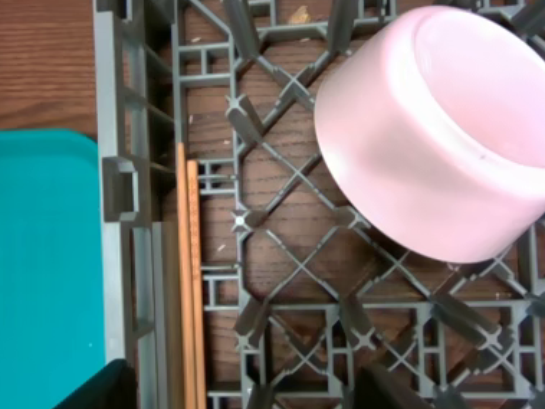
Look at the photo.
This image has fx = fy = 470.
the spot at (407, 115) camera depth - 177 millimeters.
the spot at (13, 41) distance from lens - 320 millimeters.
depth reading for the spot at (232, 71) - 290 millimeters.
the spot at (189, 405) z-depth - 267 millimeters.
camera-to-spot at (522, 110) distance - 194 millimeters.
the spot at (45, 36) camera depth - 318 millimeters.
